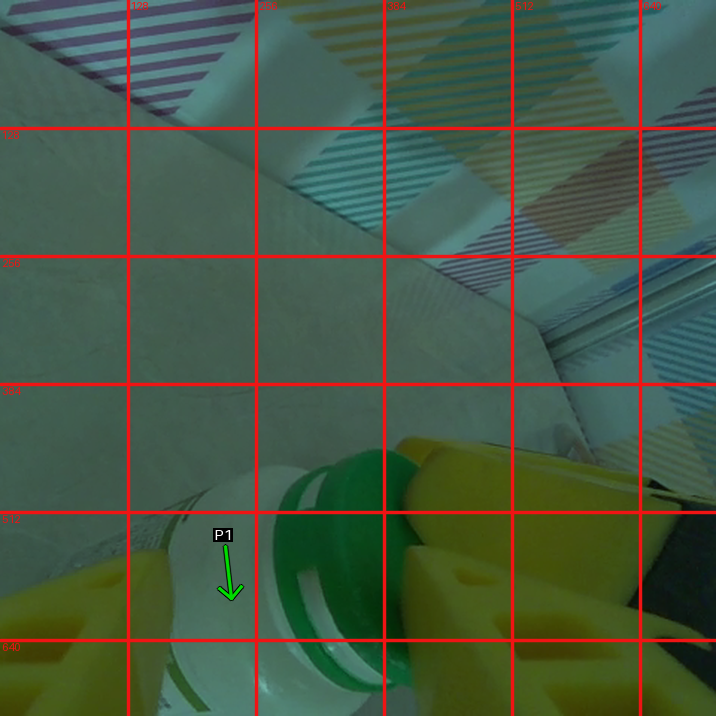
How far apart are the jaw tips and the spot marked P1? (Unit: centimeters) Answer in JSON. {"estimate_cm": 1.4}
